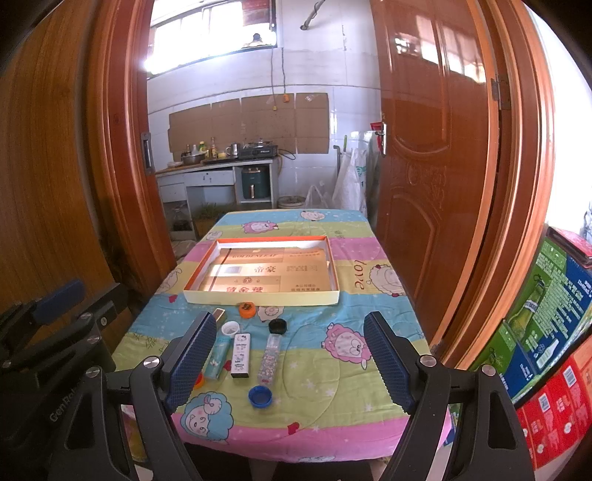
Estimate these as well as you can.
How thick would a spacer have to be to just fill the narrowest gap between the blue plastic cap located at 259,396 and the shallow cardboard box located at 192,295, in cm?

Approximately 17cm

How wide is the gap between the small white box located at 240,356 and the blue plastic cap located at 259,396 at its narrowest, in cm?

Approximately 3cm

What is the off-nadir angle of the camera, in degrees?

Approximately 64 degrees

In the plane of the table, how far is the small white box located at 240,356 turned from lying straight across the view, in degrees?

Approximately 82 degrees

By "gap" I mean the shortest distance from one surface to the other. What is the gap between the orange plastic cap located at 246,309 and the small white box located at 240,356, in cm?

Approximately 5cm

